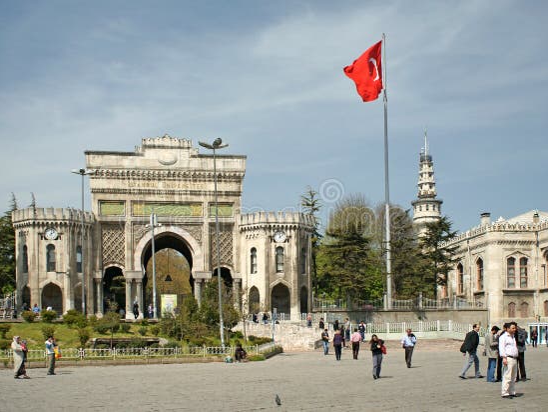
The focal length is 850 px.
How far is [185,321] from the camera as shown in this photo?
3889 cm

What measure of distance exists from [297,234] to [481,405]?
133 ft

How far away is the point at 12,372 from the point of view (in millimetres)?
26582

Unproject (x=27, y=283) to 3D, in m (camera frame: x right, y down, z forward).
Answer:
(-15.39, 4.83, 52.76)

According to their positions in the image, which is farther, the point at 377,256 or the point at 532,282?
the point at 377,256

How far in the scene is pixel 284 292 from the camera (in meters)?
56.2

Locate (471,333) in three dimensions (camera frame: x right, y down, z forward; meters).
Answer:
(5.08, 3.27, 21.78)

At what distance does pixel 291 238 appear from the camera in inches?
2200

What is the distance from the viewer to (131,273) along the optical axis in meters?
55.5

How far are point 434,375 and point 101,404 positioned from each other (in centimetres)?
1019

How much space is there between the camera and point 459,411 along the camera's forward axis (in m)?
14.9

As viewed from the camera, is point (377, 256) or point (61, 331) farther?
point (377, 256)

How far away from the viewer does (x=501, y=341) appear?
17948 mm

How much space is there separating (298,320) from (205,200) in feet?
37.6

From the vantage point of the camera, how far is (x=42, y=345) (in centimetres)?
3610

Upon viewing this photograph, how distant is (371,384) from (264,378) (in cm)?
348

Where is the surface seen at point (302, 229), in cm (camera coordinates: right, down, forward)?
(194, 157, 5673)

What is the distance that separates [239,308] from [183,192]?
14.8 m

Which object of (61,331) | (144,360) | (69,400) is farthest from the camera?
(61,331)

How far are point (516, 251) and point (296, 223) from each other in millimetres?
18047

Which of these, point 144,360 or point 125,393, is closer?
point 125,393

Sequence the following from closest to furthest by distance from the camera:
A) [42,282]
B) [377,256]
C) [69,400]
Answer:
1. [69,400]
2. [42,282]
3. [377,256]

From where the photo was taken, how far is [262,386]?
20.2 meters
